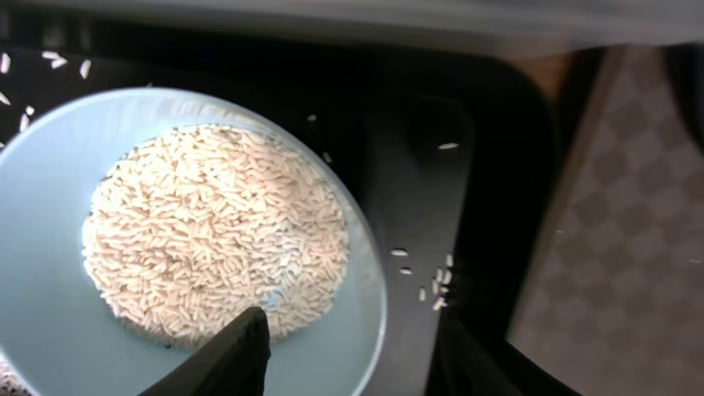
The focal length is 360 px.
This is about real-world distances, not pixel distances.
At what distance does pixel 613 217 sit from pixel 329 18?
0.13 meters

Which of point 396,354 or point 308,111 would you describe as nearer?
point 308,111

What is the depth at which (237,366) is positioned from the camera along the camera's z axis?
73 mm

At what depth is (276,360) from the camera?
147mm

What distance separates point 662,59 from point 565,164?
0.05 metres

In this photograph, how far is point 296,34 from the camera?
0.13 meters

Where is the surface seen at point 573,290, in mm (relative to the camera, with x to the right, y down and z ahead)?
(93, 39, 151)

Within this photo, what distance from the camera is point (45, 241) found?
119 millimetres

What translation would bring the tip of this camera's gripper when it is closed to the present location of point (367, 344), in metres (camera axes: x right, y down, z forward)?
(0.006, 0.018, 0.031)

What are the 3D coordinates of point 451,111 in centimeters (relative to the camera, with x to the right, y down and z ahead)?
(3.6, -3.2, 13.3)

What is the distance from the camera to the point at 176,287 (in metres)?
0.14

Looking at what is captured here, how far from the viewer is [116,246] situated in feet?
0.43

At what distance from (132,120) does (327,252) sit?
0.262 ft

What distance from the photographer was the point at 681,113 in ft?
0.43

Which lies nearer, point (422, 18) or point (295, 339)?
point (422, 18)

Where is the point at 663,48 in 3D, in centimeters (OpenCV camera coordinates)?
(10.9, -5.3, 12.5)

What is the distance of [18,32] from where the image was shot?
0.425 ft

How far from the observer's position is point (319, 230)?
0.14 m

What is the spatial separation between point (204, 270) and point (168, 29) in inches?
3.56

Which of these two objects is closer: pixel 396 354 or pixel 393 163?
pixel 393 163

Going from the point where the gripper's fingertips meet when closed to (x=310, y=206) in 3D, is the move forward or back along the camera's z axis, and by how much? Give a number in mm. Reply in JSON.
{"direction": "forward", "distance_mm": 37}

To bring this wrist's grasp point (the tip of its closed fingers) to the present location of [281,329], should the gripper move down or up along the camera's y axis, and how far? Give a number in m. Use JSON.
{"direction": "down", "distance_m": 0.021}

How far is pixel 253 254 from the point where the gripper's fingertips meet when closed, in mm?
59

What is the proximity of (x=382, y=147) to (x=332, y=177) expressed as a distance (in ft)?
0.08

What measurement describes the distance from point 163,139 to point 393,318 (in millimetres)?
116
